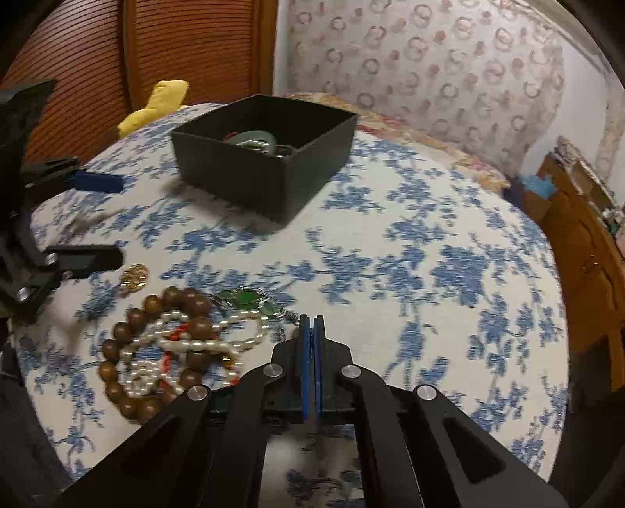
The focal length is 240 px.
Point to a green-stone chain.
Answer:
[249, 301]

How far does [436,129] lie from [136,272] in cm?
211.7

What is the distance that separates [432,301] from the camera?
147 millimetres

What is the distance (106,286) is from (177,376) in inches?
3.71

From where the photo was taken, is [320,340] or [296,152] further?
[296,152]

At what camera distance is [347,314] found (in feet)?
0.452

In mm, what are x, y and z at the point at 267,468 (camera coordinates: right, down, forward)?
(-21, 98, 83)

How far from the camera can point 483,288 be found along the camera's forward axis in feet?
0.512

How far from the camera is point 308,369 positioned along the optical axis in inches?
3.31

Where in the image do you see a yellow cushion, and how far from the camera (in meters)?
(163, 102), 0.456 meters

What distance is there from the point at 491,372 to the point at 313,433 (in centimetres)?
12.2

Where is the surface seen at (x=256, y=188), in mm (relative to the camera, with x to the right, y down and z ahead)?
(-38, -53, 160)

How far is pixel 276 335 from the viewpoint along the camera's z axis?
12.7cm

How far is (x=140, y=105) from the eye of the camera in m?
0.567

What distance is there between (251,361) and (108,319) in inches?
4.18

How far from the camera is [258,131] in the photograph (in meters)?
0.203

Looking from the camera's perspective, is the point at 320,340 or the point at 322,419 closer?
the point at 322,419

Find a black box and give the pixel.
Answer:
(234, 180)

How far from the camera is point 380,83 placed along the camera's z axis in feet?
4.841

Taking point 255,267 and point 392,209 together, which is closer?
point 255,267
